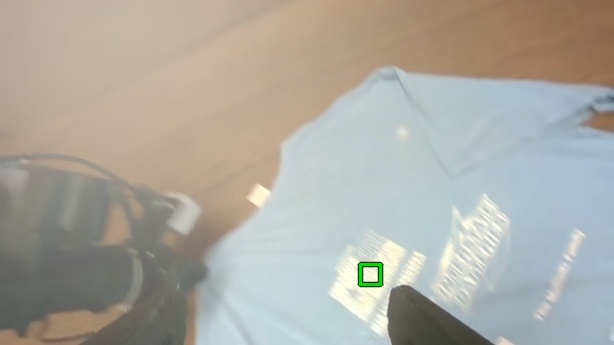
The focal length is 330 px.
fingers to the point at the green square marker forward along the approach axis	22.7 cm
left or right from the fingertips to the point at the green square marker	right
